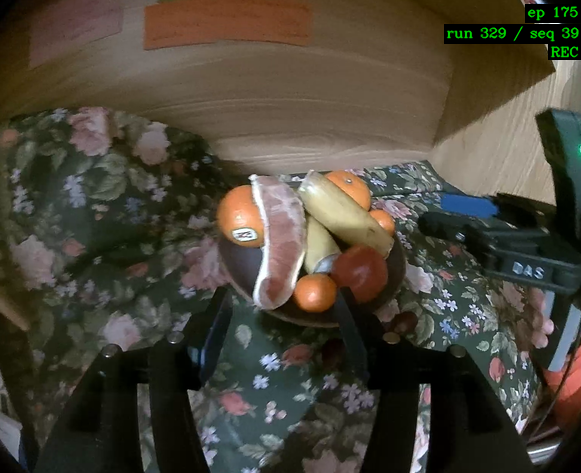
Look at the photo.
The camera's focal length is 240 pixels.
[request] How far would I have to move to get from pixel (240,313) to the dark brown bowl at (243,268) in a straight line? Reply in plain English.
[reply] My estimate is 4.0cm.
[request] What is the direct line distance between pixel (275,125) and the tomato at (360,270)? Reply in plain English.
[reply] Straight line: 22.6cm.
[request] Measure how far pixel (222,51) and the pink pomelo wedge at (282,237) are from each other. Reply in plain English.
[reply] Just about 22.4cm.
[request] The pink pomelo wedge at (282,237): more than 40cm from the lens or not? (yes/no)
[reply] No.
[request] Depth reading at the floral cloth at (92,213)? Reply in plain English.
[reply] Looks like 15.0cm.
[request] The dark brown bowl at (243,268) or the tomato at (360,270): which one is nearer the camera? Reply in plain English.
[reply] I'd say the tomato.
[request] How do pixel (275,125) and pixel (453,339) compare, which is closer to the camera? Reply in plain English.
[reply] Pretty sure it's pixel (453,339).
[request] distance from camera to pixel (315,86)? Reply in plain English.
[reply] Around 27.0cm.
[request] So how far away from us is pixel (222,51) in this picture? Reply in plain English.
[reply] Looks like 20.0cm.
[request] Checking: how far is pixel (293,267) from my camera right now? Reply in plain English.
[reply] Maybe 18.4cm.
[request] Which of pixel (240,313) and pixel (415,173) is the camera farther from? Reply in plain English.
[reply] Looks like pixel (415,173).
